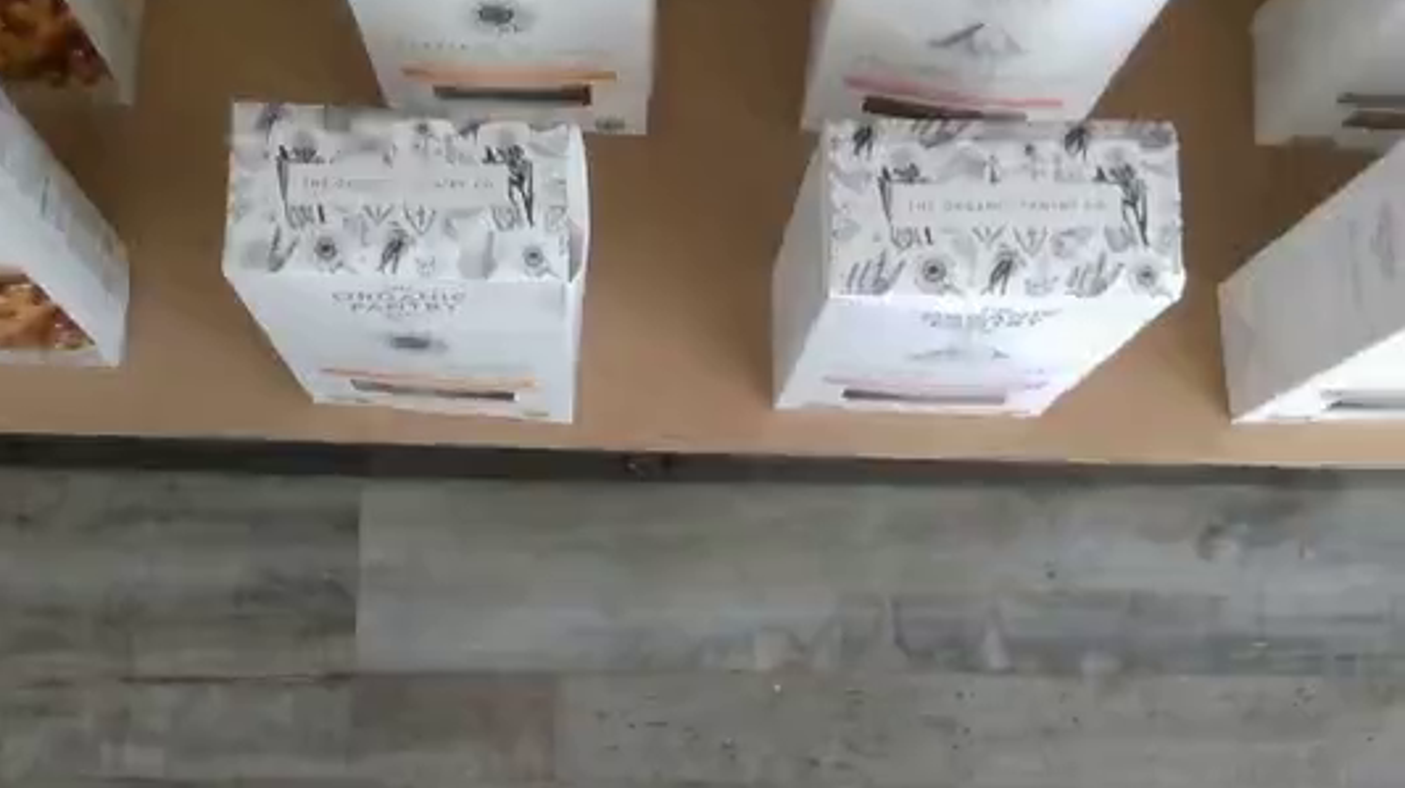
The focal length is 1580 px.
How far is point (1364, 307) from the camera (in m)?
0.58
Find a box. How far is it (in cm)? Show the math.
Location: (407, 251)
Edge pixels: (228, 247), (583, 275)
Size in the image = √((583 - 228)² + (275 - 247)²) = 356 px
Physical size ≈ 12.2 cm
Distance from the camera = focal length × physical size / size in the image = 1580 × 12.2 / 356 = 54.1 cm
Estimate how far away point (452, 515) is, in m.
0.79
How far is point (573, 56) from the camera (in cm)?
66.8
